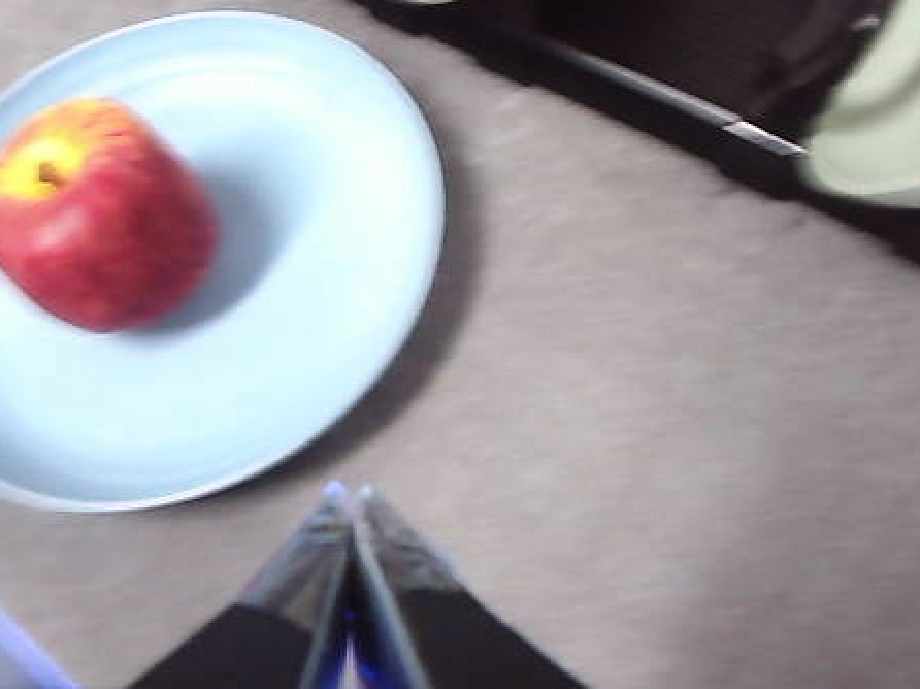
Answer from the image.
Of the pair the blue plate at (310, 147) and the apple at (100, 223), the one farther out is the blue plate.
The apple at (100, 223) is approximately 0.073 m in width.
